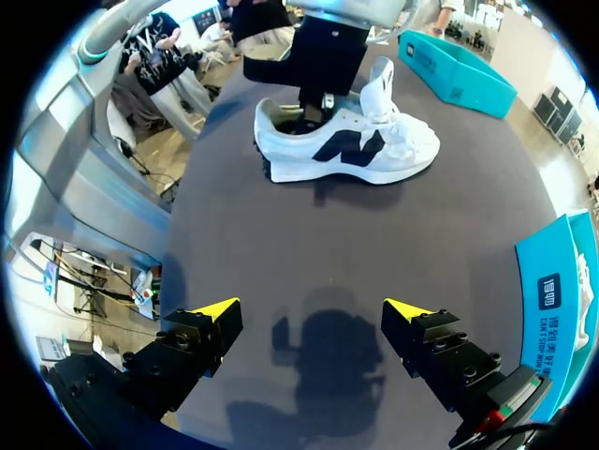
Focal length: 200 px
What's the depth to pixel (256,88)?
43.9cm
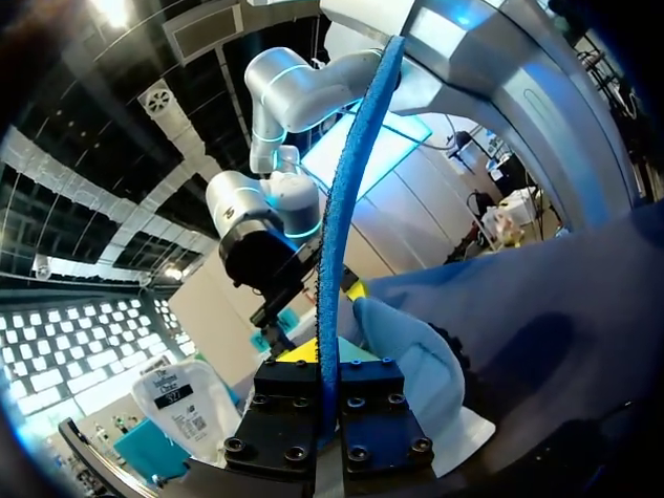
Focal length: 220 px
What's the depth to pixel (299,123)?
35.1cm
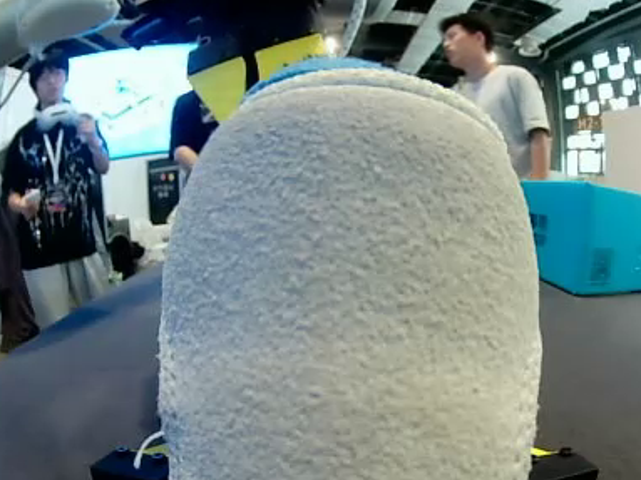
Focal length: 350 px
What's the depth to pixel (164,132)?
173.1cm
